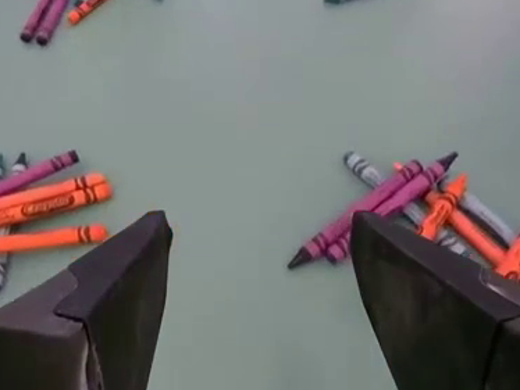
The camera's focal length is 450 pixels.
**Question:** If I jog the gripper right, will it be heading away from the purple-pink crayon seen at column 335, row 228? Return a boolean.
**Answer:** false

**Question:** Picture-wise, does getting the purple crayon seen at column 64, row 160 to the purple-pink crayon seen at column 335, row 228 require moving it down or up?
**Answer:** down

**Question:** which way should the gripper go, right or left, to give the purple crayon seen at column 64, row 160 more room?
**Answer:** right

